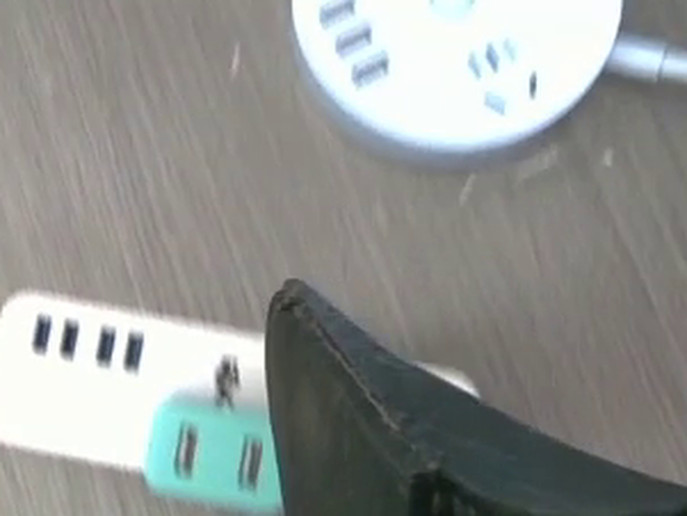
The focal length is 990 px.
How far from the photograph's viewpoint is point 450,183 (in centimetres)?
36.9

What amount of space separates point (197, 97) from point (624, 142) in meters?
0.153

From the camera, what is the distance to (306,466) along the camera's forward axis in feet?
0.403

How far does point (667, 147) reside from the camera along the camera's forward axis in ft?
1.247

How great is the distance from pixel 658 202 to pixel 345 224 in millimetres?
109

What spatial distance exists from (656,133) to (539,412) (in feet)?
0.352

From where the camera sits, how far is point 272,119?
0.363 meters

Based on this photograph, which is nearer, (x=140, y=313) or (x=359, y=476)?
(x=359, y=476)

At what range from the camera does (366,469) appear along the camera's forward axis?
0.095 m

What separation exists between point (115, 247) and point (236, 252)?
0.044m

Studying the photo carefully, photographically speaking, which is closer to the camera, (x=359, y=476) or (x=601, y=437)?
(x=359, y=476)

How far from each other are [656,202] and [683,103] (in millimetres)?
37

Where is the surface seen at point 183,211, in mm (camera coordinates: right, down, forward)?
(-58, -17, 356)

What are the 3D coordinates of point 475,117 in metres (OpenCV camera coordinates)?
(0.041, -0.046, 0.337)

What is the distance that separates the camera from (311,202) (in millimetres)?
363

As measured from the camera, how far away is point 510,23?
0.341m

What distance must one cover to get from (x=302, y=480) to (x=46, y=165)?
10.08 inches

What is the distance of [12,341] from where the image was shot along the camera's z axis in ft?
1.035

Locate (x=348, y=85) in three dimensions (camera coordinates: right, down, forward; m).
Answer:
(0.001, -0.058, 0.337)

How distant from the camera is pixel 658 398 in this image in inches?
14.67
